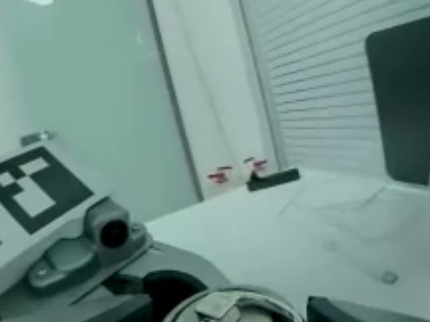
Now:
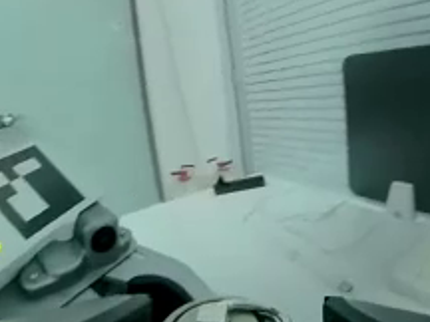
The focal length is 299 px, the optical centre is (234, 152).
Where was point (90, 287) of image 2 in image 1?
[102, 284]
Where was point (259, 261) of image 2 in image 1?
[296, 256]
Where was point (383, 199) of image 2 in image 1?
[425, 182]
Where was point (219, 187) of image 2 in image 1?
[253, 184]
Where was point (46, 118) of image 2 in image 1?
[81, 133]
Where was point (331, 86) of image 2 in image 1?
[356, 69]
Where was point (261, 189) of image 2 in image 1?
[296, 183]
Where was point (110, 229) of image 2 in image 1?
[120, 223]
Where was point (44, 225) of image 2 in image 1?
[50, 221]
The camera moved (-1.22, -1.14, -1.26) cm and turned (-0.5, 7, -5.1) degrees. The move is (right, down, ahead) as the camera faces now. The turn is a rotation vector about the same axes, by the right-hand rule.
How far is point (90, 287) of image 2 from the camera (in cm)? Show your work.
In image 1: (102, 284)
Lens distortion: too large to triangulate
Depth ≈ 16.3 cm
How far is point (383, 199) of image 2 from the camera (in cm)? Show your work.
In image 1: (425, 182)
Lens distortion: too large to triangulate
Depth ≈ 44.8 cm
